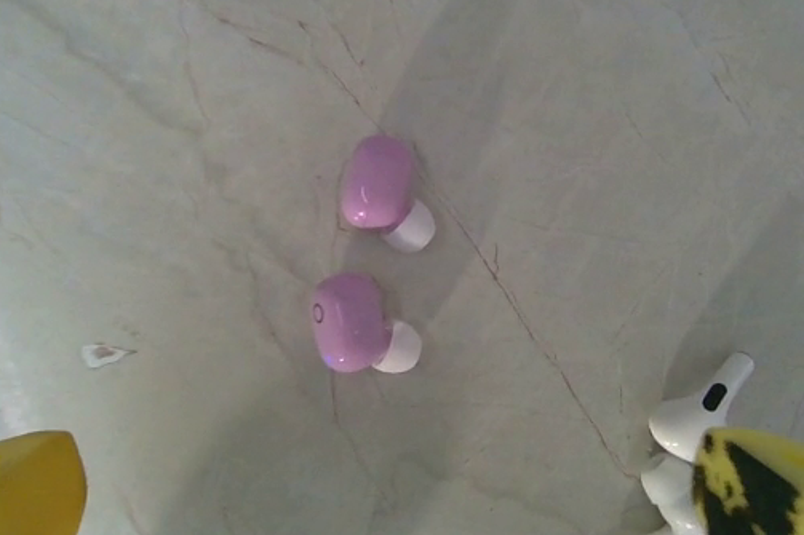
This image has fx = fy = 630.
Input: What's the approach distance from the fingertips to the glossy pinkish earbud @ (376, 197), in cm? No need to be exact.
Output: 6
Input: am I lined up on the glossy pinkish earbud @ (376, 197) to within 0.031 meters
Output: Yep.
